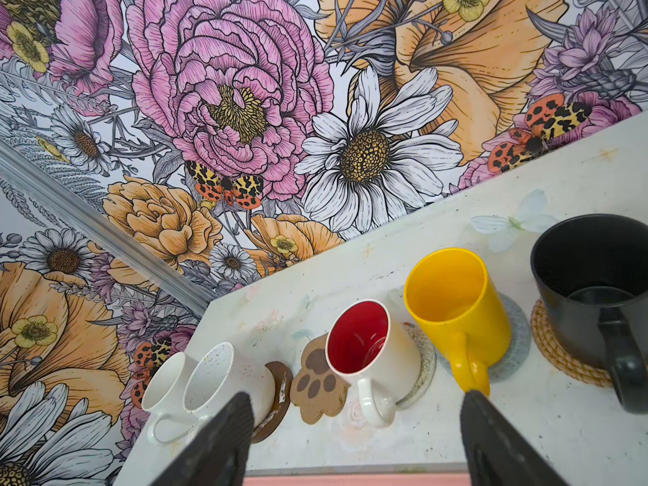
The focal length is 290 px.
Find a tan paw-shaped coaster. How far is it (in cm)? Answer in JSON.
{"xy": [319, 389], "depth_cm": 40.2}
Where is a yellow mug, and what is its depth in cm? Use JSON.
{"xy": [453, 300], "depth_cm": 34.2}
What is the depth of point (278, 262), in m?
0.74
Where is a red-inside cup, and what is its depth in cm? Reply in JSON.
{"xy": [357, 336], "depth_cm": 35.9}
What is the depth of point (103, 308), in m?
0.67
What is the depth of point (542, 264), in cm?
25.0
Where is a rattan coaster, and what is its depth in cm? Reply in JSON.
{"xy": [580, 371], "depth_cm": 25.7}
